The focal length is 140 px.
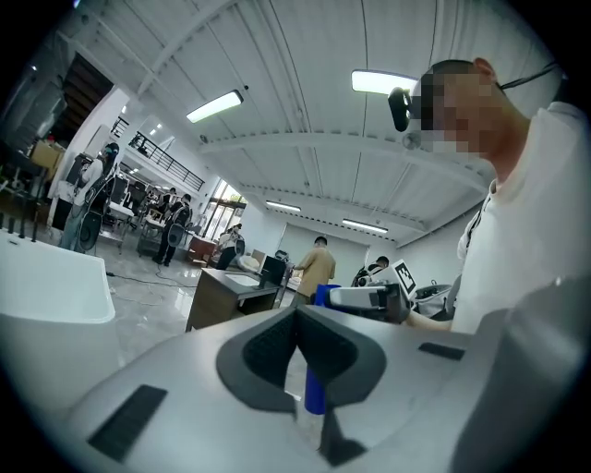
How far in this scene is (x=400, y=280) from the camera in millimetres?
187

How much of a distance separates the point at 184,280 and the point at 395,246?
5815mm

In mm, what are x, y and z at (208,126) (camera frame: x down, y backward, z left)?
(-2151, -2012, 1677)

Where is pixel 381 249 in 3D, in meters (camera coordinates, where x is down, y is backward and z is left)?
(0.429, -4.235, -2.910)

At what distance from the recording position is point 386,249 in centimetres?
418.1

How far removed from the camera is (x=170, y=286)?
1702 millimetres

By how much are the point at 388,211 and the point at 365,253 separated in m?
1.892

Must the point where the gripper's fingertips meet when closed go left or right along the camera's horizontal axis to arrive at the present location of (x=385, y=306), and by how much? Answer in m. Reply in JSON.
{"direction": "right", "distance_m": 0.126}

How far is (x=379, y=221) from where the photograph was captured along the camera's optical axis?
137.79 inches

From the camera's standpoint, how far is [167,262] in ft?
7.799

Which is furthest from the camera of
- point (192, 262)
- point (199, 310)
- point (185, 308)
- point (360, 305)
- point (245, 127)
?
point (192, 262)

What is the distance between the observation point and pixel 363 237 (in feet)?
14.667

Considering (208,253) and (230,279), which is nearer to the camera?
(230,279)

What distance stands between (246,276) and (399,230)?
164.27 inches

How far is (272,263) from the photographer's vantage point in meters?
2.349

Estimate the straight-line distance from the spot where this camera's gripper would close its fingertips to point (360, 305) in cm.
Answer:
10.2

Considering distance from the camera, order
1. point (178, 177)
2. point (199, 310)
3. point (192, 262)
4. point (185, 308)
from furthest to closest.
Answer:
point (178, 177)
point (192, 262)
point (185, 308)
point (199, 310)

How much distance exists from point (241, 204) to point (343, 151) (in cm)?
456.0

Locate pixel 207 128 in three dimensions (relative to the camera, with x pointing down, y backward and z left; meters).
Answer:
(-2.172, -2.101, 1.755)

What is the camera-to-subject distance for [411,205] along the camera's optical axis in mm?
2361

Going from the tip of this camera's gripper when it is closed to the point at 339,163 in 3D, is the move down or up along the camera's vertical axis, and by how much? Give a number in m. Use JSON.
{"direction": "up", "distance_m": 1.316}

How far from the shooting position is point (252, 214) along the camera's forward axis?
18.213 feet

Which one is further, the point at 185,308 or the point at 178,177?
the point at 178,177

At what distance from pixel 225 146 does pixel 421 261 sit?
5.118 m

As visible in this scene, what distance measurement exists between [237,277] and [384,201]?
10.132 ft

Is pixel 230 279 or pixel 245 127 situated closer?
pixel 230 279

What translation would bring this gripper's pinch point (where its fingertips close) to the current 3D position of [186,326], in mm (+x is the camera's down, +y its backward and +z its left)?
(808, -894, 1046)
